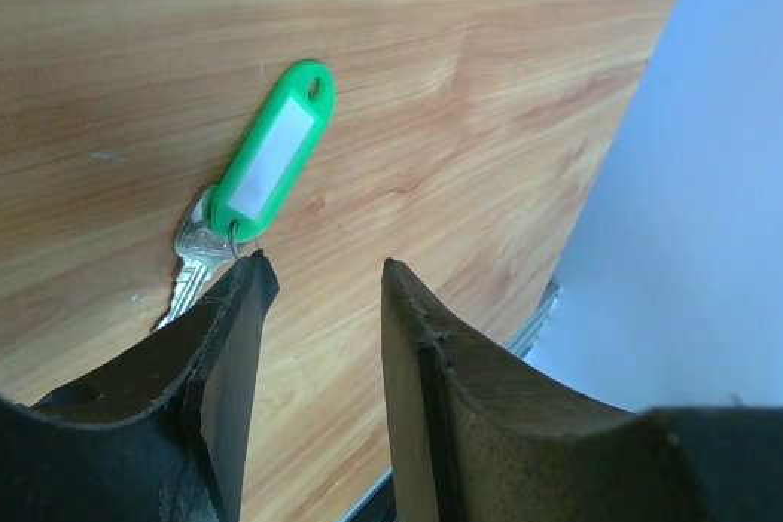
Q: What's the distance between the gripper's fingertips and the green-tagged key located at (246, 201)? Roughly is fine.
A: It's 1 inch.
